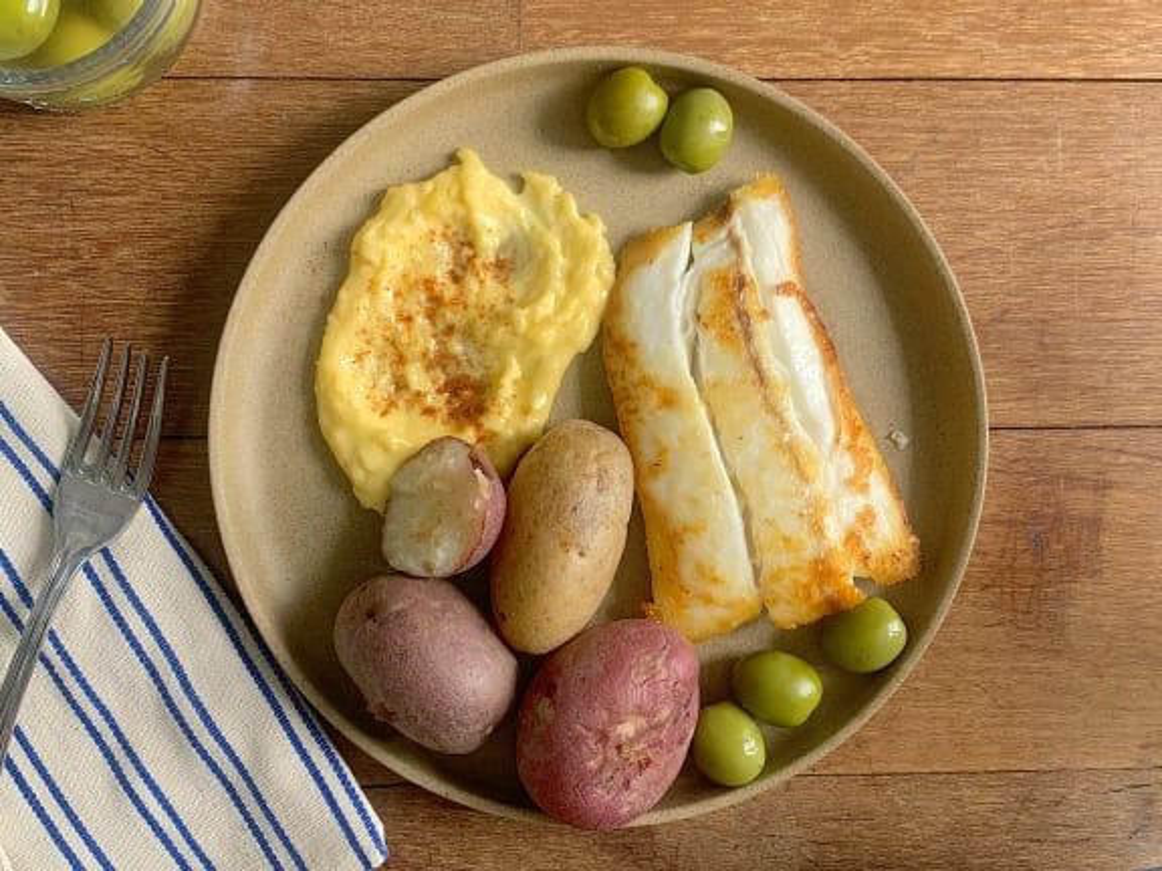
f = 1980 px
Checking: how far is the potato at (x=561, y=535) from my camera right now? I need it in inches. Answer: 24.9 inches
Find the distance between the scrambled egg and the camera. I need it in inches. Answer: 26.4 inches
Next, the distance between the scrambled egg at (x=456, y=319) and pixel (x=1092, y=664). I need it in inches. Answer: 10.1 inches
